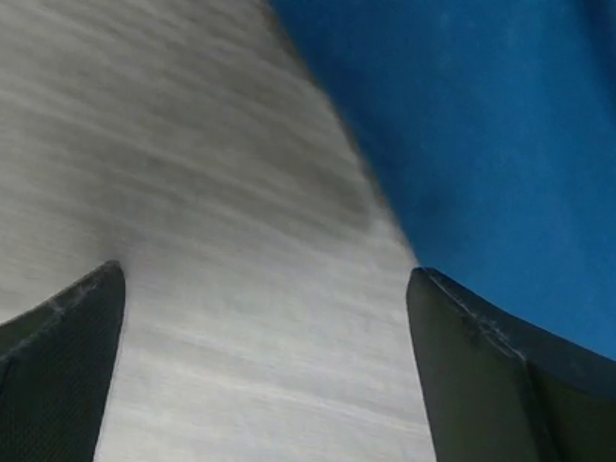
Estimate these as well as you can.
Input: How much distance separates the camera from the spot at x=251, y=254? Report lengths in m. Round it.
Output: 0.16
Input: How much distance separates the camera from the spot at x=434, y=274? Report lengths in m. Round it.
Output: 0.14
Input: quick q: the spot at x=82, y=126 under 0.3 metres from the cam? Return a boolean.
Output: True
